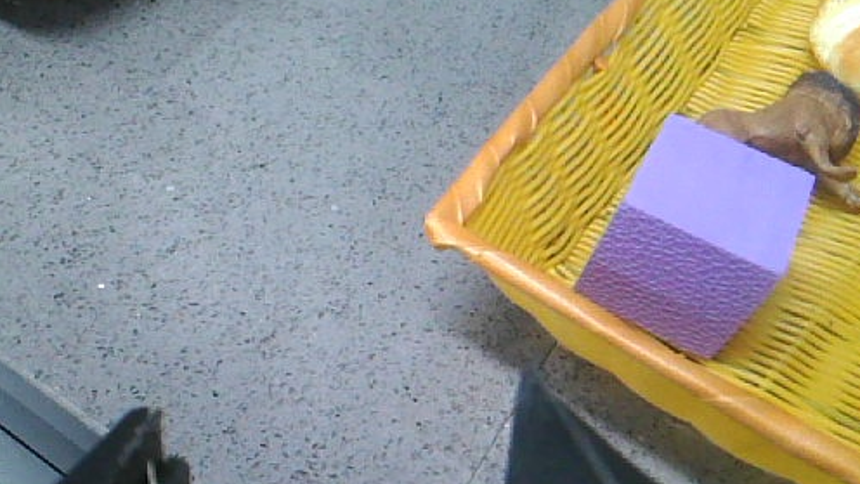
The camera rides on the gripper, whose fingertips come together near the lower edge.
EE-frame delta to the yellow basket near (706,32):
Right 197 mm, up 9 mm, forward 369 mm
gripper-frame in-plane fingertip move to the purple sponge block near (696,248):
Right 129 mm, down 44 mm
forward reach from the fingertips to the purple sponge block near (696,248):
191 mm
